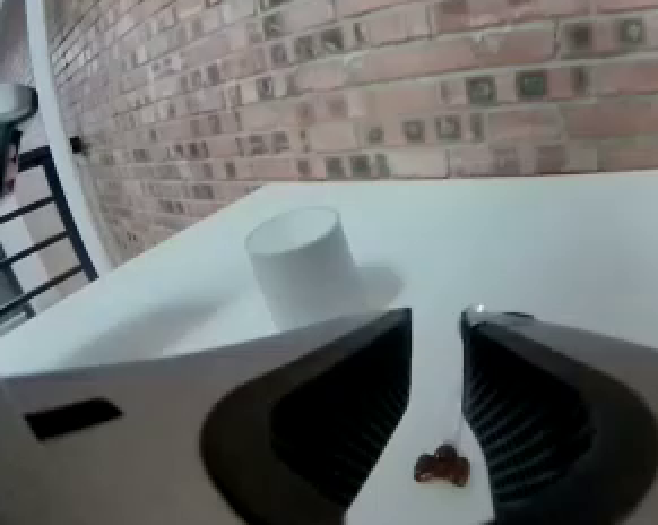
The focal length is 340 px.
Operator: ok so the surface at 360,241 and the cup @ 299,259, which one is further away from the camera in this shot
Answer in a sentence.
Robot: The surface at 360,241 is the more distant one.
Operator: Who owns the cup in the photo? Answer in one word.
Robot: Unknown
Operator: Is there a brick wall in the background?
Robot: Yes, a brick wall runs across the background.
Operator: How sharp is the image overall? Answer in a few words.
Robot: Somewhat soft and blurry
